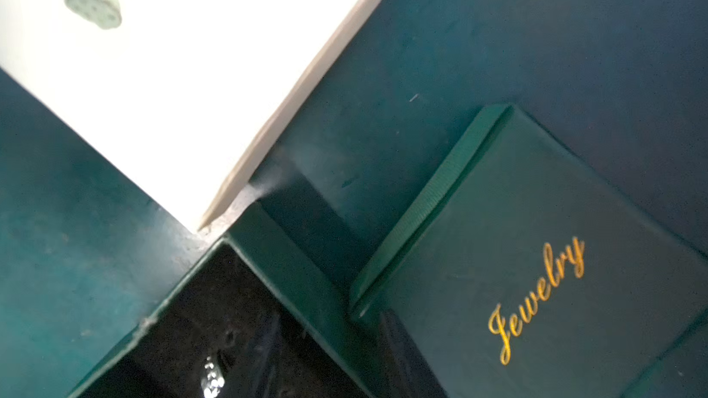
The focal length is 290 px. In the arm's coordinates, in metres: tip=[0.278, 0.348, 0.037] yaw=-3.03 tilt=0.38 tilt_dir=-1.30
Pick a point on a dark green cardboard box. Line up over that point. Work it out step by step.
Dark green cardboard box: pixel (542, 332)
Where the gripper would land: (337, 302)
Error right in the image ≈ 0.069 m
Error up in the image ≈ 0.000 m
Image right, in the arm's axes = (cos(yaw), sin(yaw)) = (cos(-3.03), sin(-3.03)) = (-0.994, -0.111)
Image up, in the arm's axes = (-sin(yaw), cos(yaw)) = (0.111, -0.994)
Move = error right * image right + error up * image up = 0.069 * (-0.994, -0.111) + 0.000 * (0.111, -0.994) = (-0.069, -0.008) m
Goal = tip + move = (0.278, 0.348) + (-0.069, -0.008) = (0.209, 0.340) m
Length of the move = sqrt((-0.069)^2 + (-0.008)^2) = 0.069 m
Lined up before moving (within 0.02 m)? 0.069 >= 0.02, so no
